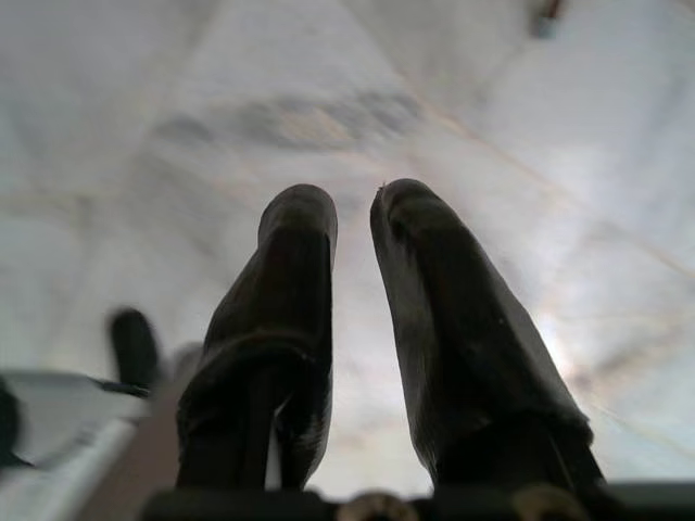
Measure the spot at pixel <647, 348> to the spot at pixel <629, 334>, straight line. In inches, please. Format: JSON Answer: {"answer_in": 1.5}
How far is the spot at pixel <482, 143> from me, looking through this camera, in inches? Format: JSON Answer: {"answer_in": 24.6}
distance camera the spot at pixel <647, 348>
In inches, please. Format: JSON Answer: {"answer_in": 26.4}
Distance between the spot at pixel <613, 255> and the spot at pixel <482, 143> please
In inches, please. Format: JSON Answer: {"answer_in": 10.2}
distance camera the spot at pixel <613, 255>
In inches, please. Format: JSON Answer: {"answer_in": 25.6}
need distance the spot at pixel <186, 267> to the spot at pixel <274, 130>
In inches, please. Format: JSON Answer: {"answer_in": 9.2}
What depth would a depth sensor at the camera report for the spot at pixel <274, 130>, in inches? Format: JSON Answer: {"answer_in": 24.4}
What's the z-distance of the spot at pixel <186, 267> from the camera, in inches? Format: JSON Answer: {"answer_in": 25.1}
